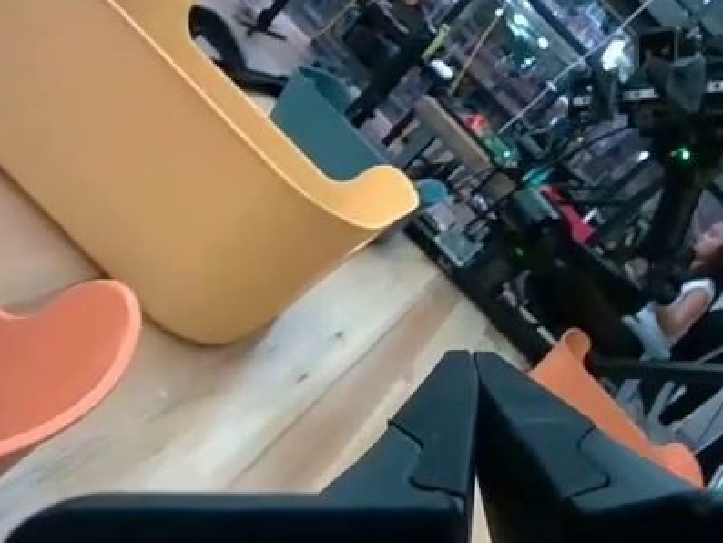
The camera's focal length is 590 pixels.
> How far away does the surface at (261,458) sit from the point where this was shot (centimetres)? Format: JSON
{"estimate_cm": 29.4}
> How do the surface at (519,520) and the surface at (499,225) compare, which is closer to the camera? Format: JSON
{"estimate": "surface at (519,520)"}
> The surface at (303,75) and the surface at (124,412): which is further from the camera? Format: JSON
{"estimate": "surface at (303,75)"}
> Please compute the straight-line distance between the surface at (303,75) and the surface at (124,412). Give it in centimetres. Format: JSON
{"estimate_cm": 47.0}
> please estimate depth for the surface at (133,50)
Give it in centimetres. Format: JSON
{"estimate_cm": 29.8}
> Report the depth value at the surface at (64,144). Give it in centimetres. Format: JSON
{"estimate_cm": 31.5}
